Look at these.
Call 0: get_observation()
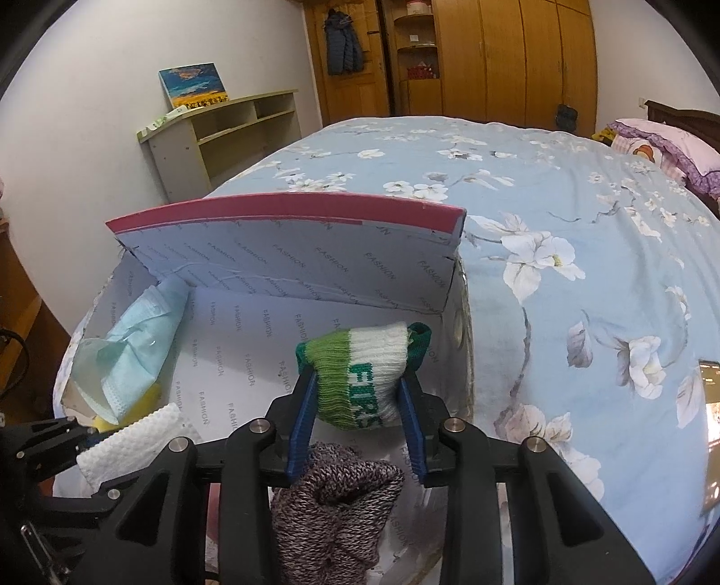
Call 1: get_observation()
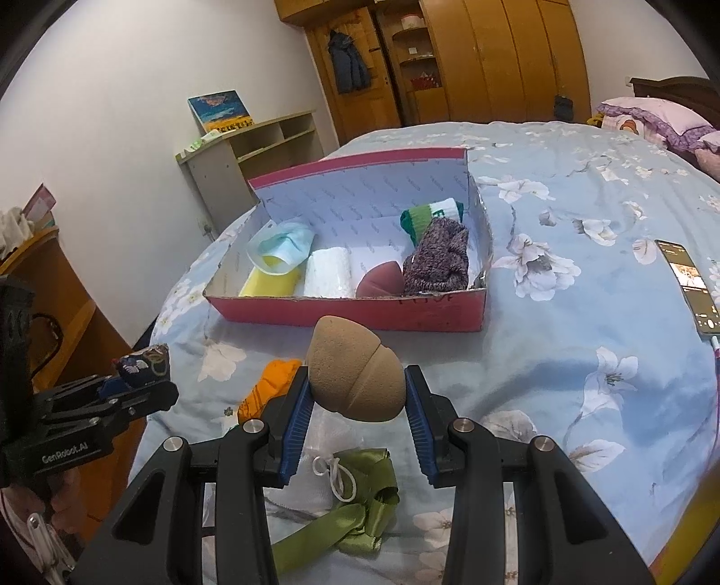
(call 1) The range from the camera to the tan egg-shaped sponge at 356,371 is 10.3 centimeters.
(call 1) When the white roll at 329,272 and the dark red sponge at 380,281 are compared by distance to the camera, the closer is the dark red sponge.
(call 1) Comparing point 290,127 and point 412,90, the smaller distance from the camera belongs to point 290,127.
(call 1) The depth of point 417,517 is 13.4 centimeters.
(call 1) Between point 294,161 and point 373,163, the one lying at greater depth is point 294,161.
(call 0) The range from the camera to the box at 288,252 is 15.3 centimeters.
